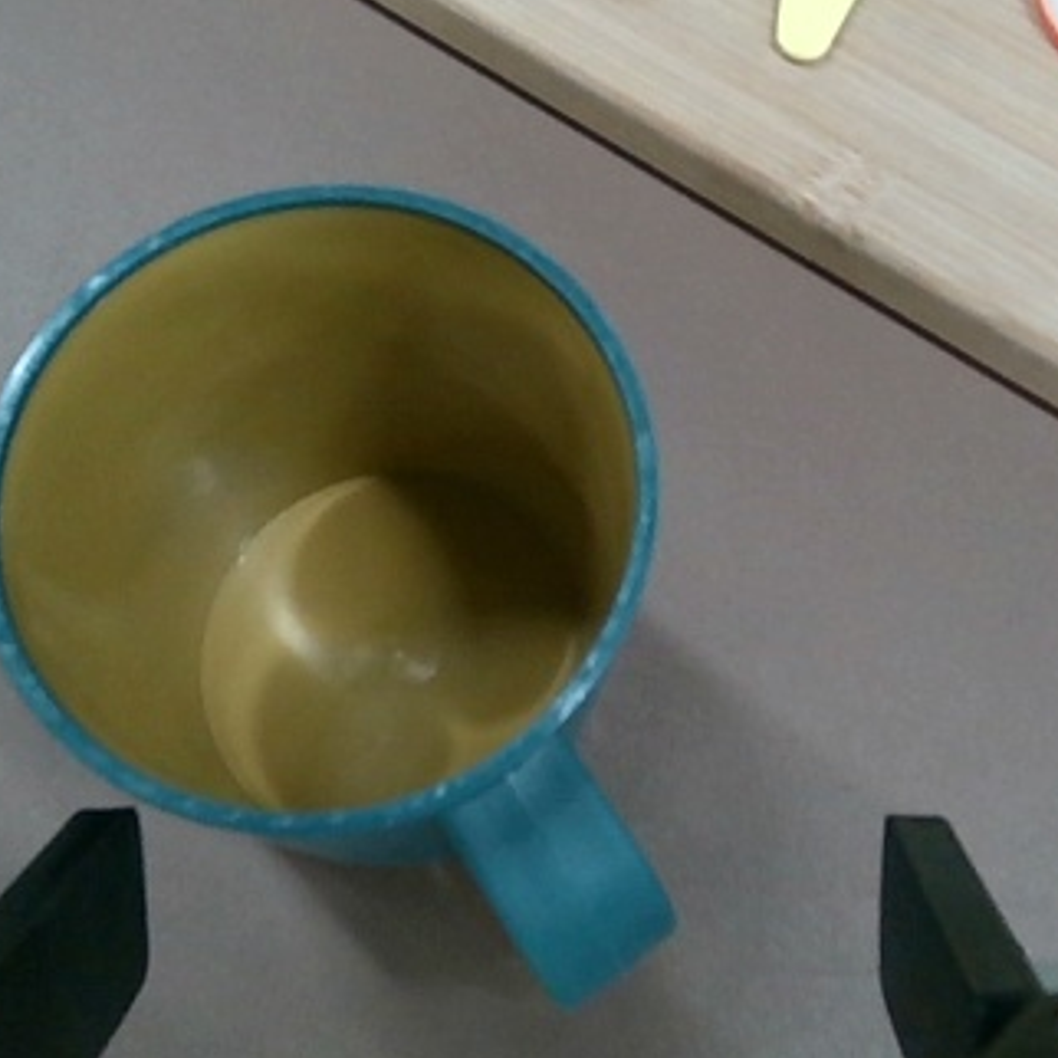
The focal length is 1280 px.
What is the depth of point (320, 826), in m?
0.135
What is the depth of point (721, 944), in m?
0.222
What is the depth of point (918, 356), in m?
0.271
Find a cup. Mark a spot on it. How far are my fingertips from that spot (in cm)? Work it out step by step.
Where the fingertips would meet: at (512, 890), depth ≈ 16.4 cm
Cup: at (313, 524), depth ≈ 24.5 cm
Ahead = object depth - fingertip depth = 24.5 - 16.4 = 8.1 cm
Right of the fingertips ≈ -4.3 cm
Down from the fingertips ≈ -4.0 cm
Straight-line distance = sqrt(ahead^2 + right^2 + down^2) = sqrt(8.1^2 + (-4.3)^2 + (-4.0)^2) = 10.0 cm
